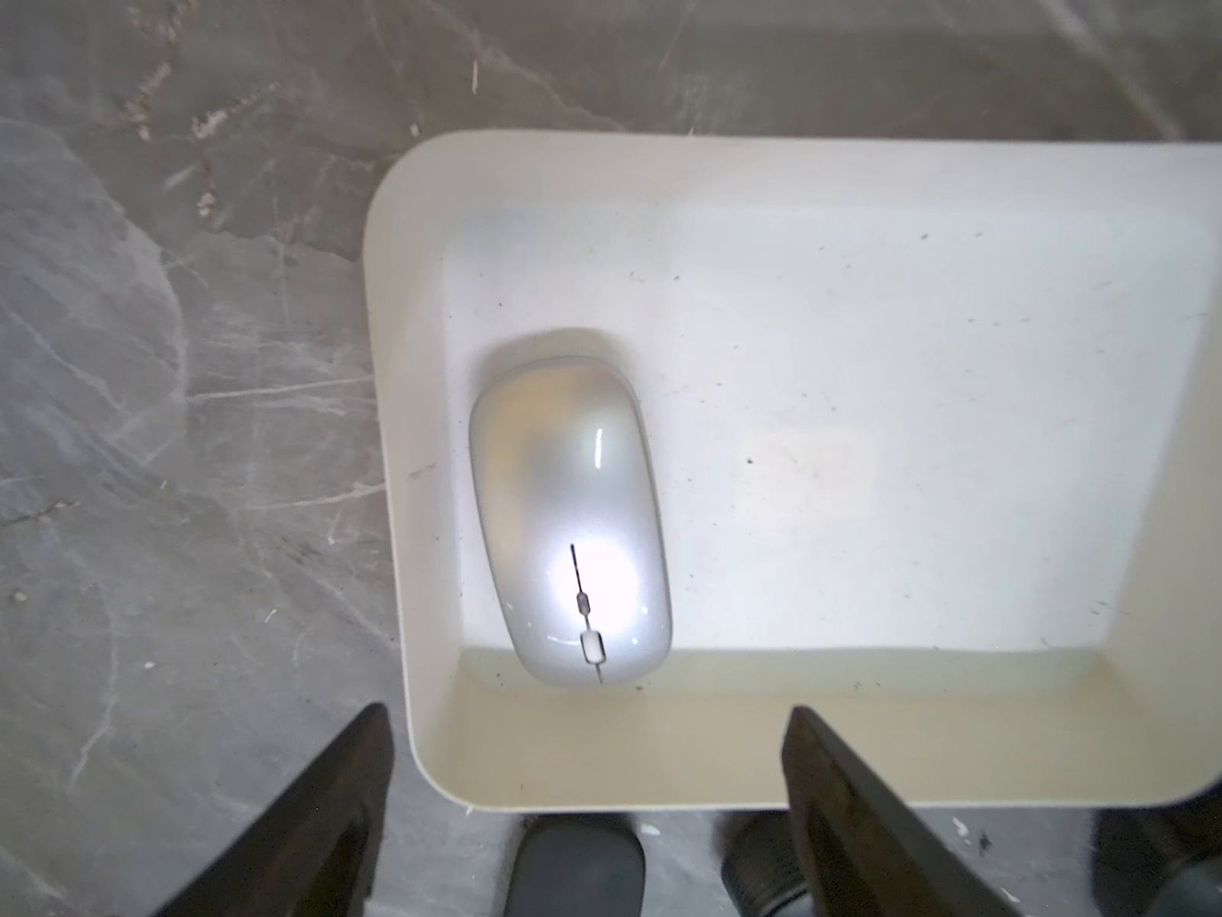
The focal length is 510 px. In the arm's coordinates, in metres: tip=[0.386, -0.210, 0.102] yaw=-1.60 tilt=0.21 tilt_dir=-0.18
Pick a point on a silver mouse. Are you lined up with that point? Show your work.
Silver mouse: pixel (561, 463)
Spot straight below the gripper: (568, 560)
Offset right in the image ~ -0.002 m
Offset up in the image ~ 0.029 m
Image right, in the arm's axes = (cos(yaw), sin(yaw)) = (cos(-1.60), sin(-1.60)) = (-0.029, -1.000)
Image up, in the arm's axes = (-sin(yaw), cos(yaw)) = (1.000, -0.029)
Move = offset right * image right + offset up * image up = -0.002 * (-0.029, -1.000) + 0.029 * (1.000, -0.029) = (0.029, 0.001) m
Target = tip + move = (0.386, -0.210) + (0.029, 0.001) = (0.415, -0.209) m
Distance to move = sqrt(0.029**2 + 0.001**2) = 0.029 m
Lined up (within 0.02 m)? 0.029 >= 0.02, so no
